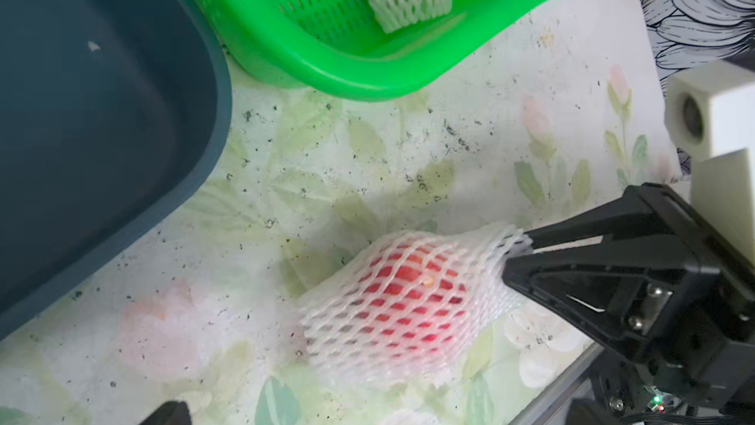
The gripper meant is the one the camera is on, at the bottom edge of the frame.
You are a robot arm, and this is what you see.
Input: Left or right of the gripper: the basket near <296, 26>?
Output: My answer: left.
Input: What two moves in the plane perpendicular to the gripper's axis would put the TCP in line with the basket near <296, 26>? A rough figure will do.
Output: The gripper should go 1 in left and 3 in up.
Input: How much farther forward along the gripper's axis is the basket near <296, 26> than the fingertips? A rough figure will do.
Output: About 3 in.
